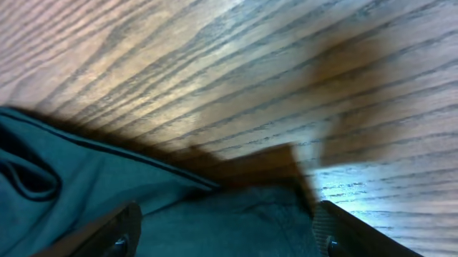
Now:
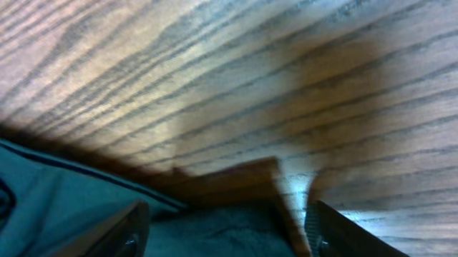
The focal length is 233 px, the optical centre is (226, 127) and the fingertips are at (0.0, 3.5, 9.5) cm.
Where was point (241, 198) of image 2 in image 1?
[267, 179]
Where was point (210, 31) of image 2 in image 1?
[241, 30]
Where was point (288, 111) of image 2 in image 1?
[311, 101]
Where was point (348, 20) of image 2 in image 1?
[367, 19]
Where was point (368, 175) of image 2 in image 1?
[383, 156]
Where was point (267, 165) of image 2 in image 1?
[291, 149]
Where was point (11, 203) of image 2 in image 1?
[59, 185]
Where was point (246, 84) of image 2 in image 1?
[273, 77]
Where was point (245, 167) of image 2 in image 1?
[271, 151]
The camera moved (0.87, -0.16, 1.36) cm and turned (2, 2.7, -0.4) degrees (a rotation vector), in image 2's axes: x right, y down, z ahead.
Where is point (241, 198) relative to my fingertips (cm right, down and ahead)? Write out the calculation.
In image 1: (267, 179)
Lens distortion: small
Without the rotation = (267, 179) rotated by (-2, -2.7, 0.4) degrees = (256, 187)
Shift in x = 256 − 241 = 15 px
Pixels from centre = 256 − 226 = 30 px
Depth = (focal length × move right − pixels from centre × move ahead) ÷ shift = (233 × 0.87 − 30 × 1.36) ÷ 15 = (202.71 − 40.8) ÷ 15 = 161.91 ÷ 15 = 10.8 cm
Right of the camera = (x − centre x) × depth ÷ focal length = (241 − 226) × 10.8 ÷ 233 = 0.7 cm
Down from the camera = (y − centre y) × depth ÷ focal length = (198 − 127) × 10.8 ÷ 233 = 3.3 cm
From the fingertips = (right, down, depth) − fingertips = (0.7, 3.3, 10.8) − (0.0, 3.5, 9.5) = (0.7, -0.2, 1.3) cm
Would the fingertips close on that exact spot? maybe
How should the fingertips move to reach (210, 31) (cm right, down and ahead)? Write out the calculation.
In image 1: (241, 30)
Lens distortion: small
Without the rotation = (241, 30) rotated by (-2, -2.7, 0.4) degrees = (231, 40)
Shift in x = 231 − 210 = 21 px
Pixels from centre = 231 − 226 = 5 px
Depth = (focal length × move right − pixels from centre × move ahead) ÷ shift = (233 × 0.87 − 5 × 1.36) ÷ 21 = (202.71 − 6.8) ÷ 21 = 195.91 ÷ 21 = 9.3 cm
Right of the camera = (x − centre x) × depth ÷ focal length = (210 − 226) × 9.3 ÷ 233 = -0.6 cm
Down from the camera = (y − centre y) × depth ÷ focal length = (31 − 127) × 9.3 ÷ 233 = -3.8 cm
From the fingertips = (right, down, depth) − fingertips = (-0.6, -3.8, 9.3) − (0.0, 3.5, 9.5) = (-0.6, -7.3, -0.2) cm
Would the fingertips close on that exact spot? no
